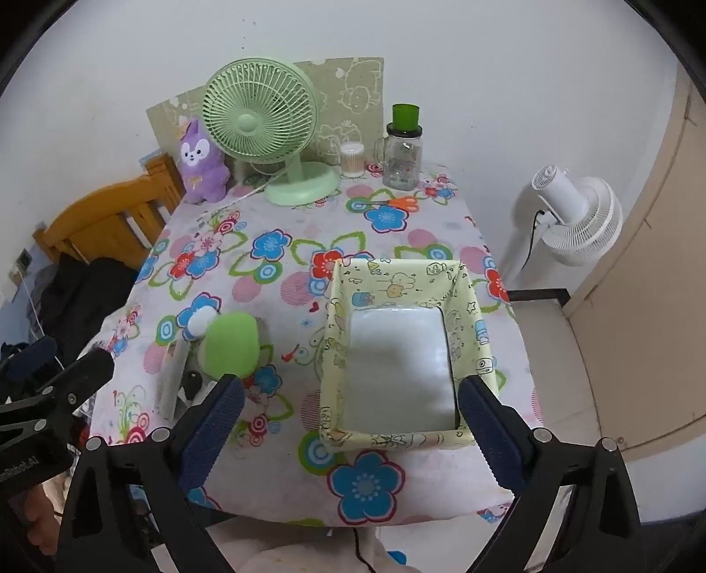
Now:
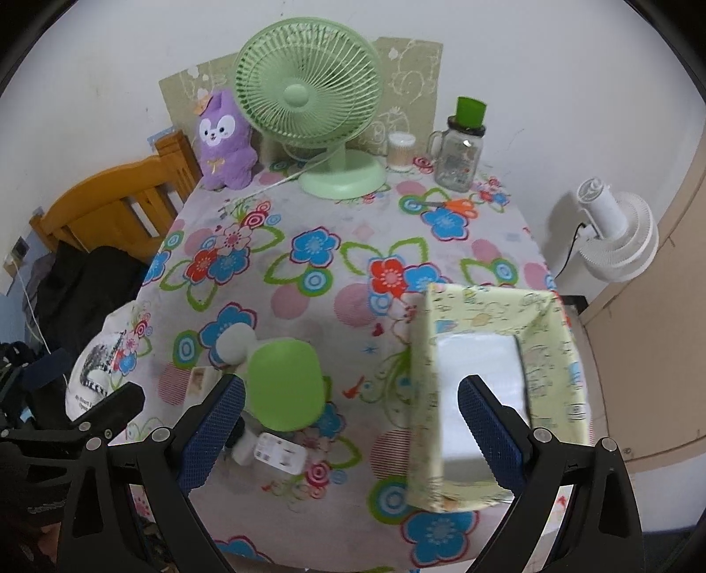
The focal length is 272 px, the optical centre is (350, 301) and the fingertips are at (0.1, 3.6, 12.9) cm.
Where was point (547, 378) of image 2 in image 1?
[460, 339]
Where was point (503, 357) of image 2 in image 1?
[428, 327]
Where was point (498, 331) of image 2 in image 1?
[419, 303]
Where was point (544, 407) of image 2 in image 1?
[460, 368]
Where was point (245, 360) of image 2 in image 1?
[209, 335]
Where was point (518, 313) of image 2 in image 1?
[430, 283]
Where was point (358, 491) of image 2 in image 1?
[289, 441]
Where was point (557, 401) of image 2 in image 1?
[468, 359]
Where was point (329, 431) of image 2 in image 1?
[268, 389]
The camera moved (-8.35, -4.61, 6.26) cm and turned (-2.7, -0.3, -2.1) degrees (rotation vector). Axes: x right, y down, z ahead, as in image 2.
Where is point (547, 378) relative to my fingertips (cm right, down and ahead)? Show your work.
Same point in image 1: (460, 339)
Lens distortion: too large to triangulate
Depth: about 22.0 cm
Right of the camera: about 20.4 cm
Down from the camera: about 8.0 cm
Offset = (right, down, depth) - fingertips = (20.4, 8.0, 22.0) - (0.1, 3.6, 12.9) = (20.3, 4.4, 9.1) cm
Between the fingers? no
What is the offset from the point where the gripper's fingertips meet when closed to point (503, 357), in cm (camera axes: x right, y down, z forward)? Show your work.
Same point in image 1: (428, 327)
Lens distortion: too large to triangulate
Depth: about 28.7 cm
Right of the camera: about 18.5 cm
Down from the camera: about 6.7 cm
Offset = (right, down, depth) - fingertips = (18.5, 6.7, 28.7) - (0.1, 3.6, 12.9) = (18.4, 3.1, 15.8) cm
Between the fingers? no
